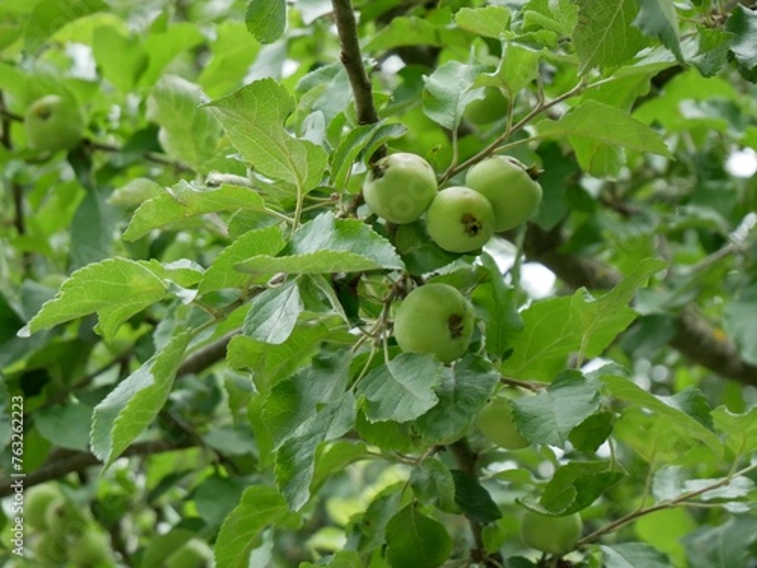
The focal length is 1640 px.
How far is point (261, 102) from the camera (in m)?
0.729
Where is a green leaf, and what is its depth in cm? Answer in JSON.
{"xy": [329, 250], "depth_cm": 68.2}
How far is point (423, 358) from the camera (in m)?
0.737
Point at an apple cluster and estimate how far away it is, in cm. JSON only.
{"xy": [450, 232], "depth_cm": 74.1}
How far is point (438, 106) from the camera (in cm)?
79.7
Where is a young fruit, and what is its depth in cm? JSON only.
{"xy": [435, 321], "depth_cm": 74.2}
